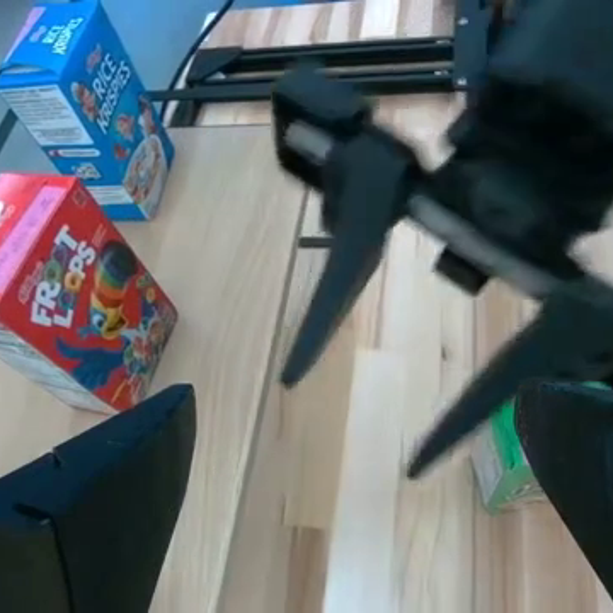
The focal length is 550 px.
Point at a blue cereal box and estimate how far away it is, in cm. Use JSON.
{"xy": [68, 85], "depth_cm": 29.9}
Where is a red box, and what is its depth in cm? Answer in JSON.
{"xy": [43, 286], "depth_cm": 23.8}
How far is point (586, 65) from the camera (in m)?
0.136
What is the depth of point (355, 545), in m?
0.396
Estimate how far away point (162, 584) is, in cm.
26.3
